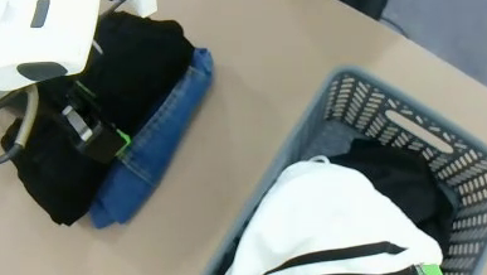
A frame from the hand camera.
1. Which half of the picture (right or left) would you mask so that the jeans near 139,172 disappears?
left
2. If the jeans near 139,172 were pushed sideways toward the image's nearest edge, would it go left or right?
left
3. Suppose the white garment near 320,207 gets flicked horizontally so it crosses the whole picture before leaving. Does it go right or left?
left
